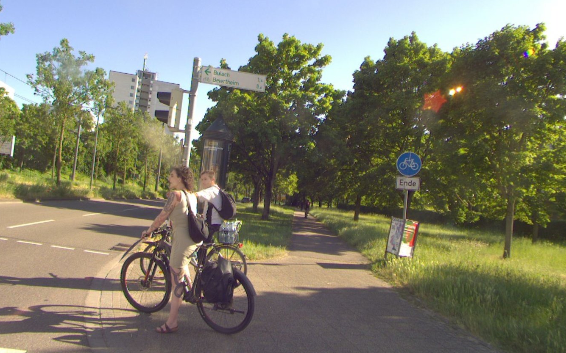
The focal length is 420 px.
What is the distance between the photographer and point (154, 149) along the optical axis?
43559 millimetres

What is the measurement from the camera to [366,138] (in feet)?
97.4

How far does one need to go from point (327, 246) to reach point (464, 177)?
7767 mm

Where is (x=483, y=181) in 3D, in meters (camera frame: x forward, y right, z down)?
(18.30, 8.45, 0.22)

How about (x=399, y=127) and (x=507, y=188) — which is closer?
(x=507, y=188)

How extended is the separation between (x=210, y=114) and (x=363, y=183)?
418 inches

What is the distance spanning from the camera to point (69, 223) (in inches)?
508

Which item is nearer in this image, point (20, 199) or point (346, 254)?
point (346, 254)

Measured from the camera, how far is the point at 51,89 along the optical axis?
21838 mm

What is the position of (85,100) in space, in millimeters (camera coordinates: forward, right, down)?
(22824, -11035, -4098)

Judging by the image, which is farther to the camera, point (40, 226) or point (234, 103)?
point (234, 103)

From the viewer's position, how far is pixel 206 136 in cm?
2084

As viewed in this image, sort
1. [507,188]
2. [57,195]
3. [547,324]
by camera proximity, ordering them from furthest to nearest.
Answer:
[57,195]
[507,188]
[547,324]

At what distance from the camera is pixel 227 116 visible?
21.4 m

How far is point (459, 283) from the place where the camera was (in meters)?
8.11

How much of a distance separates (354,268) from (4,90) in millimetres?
80914

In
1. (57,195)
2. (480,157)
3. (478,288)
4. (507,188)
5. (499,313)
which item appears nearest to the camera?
(499,313)

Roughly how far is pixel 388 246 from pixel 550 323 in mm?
6653

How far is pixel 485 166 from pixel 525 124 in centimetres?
292

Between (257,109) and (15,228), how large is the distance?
1464cm

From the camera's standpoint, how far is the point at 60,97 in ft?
75.7

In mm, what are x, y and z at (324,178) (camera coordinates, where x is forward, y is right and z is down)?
(32451, 3126, 190)

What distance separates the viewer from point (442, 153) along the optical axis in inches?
788
